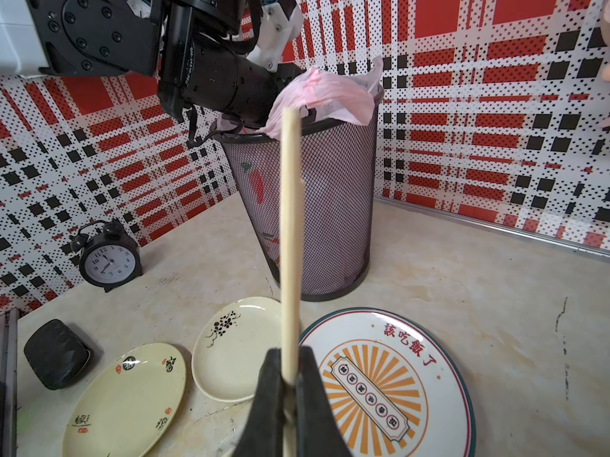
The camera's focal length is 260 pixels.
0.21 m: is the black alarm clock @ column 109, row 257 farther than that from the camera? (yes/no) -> yes
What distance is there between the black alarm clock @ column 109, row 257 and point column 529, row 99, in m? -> ~0.799 m
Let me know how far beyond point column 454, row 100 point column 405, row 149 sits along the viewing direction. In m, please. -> ~0.109 m
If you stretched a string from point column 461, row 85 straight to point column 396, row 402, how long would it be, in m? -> ~0.481 m
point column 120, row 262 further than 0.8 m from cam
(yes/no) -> no
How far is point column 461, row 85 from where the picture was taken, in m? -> ~0.467 m
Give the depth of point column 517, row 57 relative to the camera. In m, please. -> ~0.407 m
